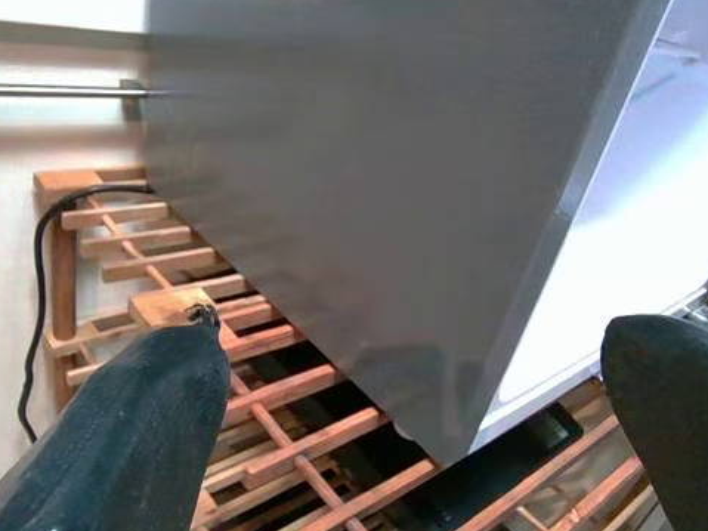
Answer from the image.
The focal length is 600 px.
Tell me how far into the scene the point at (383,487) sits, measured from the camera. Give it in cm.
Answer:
31.8
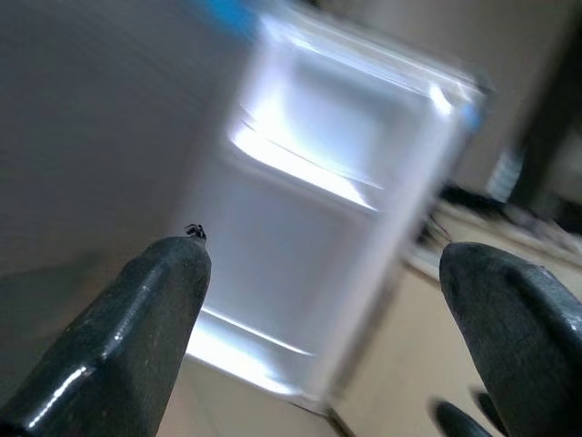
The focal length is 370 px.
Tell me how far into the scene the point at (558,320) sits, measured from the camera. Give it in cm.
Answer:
6.1
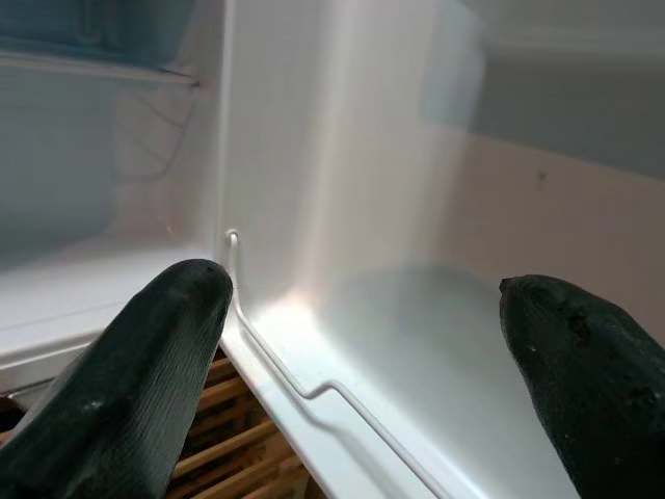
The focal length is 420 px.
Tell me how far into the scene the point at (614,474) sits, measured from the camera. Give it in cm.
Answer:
6.6
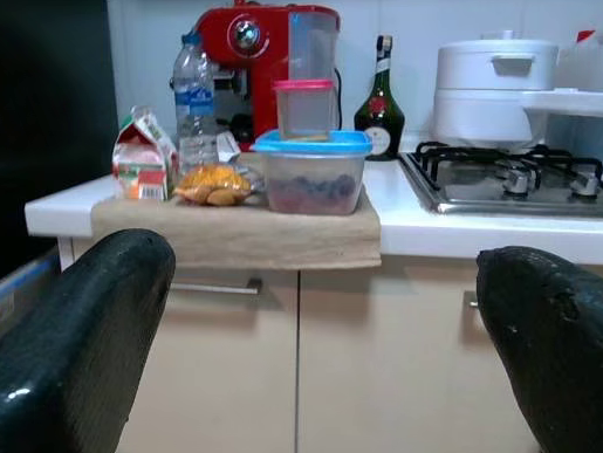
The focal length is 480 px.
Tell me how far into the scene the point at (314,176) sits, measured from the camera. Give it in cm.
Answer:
49.3
